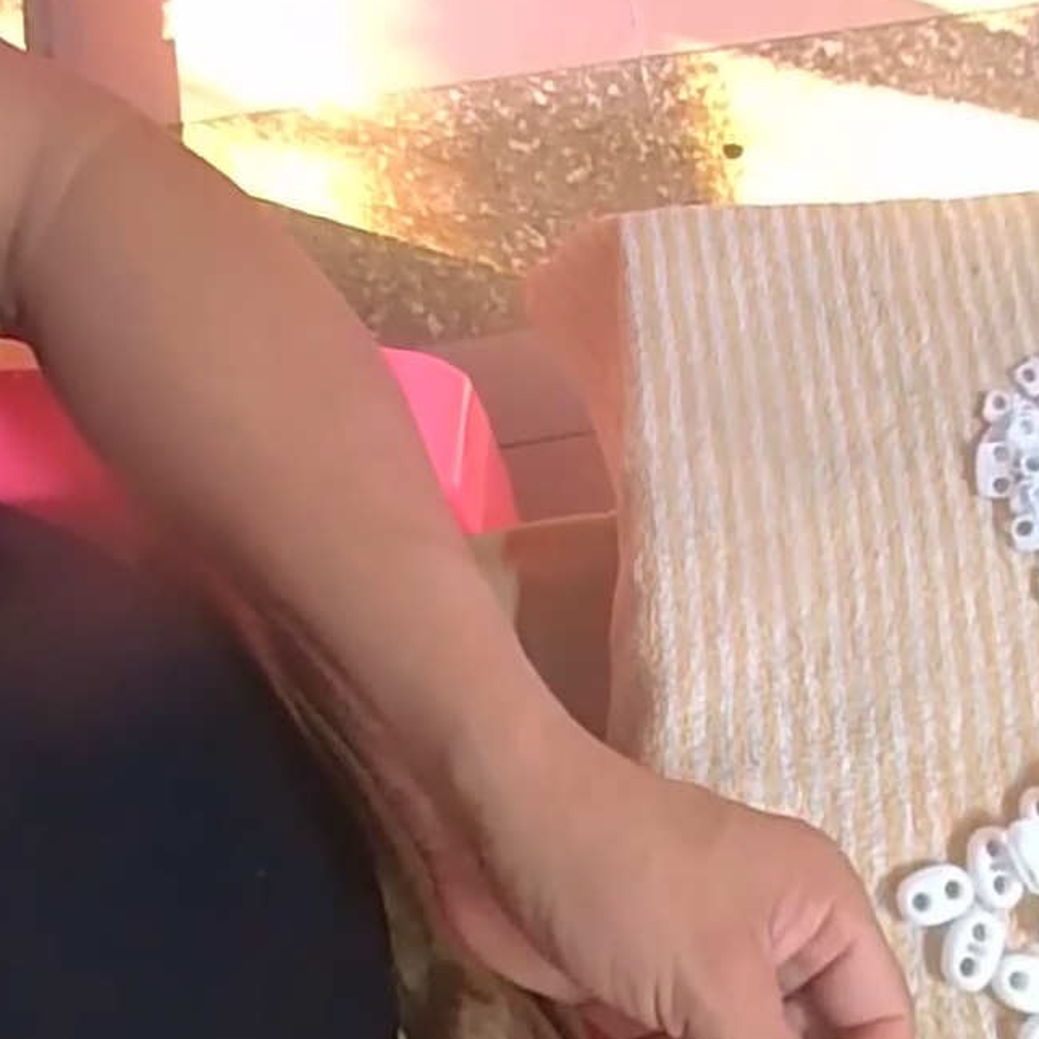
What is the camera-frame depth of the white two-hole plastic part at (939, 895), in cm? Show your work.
Edges: (894, 895), (975, 895)
Physical size across the line of sight ~ 2.3 cm
Apparent size = 975 - 894 = 81 px
Focal length ~ 1120 px
Depth = focal length * physical size / apparent size = 1120 * 2.3 / 81 = 31.8 cm
